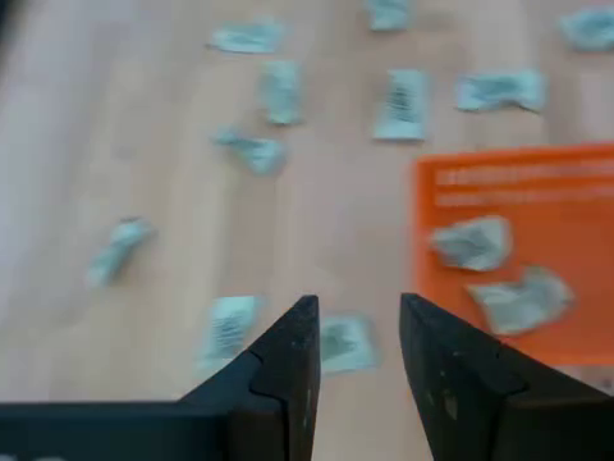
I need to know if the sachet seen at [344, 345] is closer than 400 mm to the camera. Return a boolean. True
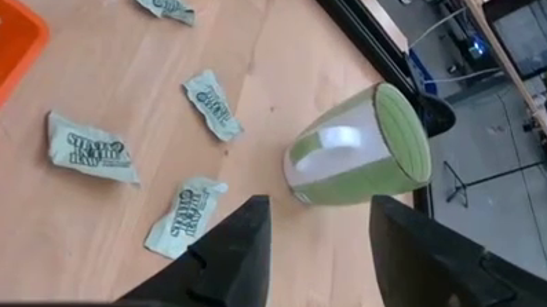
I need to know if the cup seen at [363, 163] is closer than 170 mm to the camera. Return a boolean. False
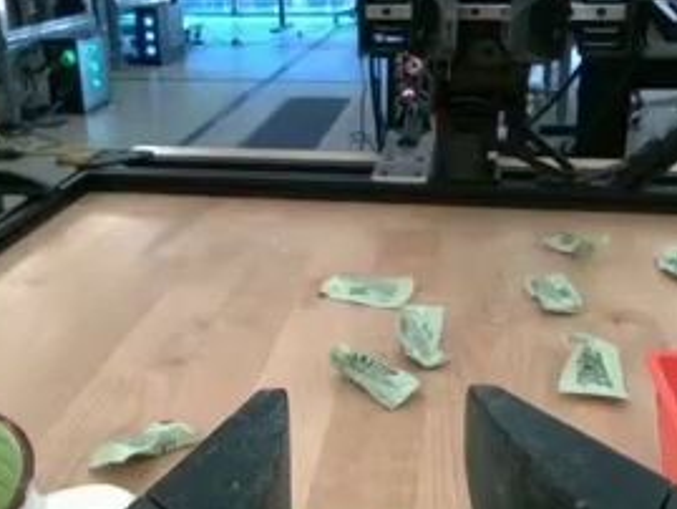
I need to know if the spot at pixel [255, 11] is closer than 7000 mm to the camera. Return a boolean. True
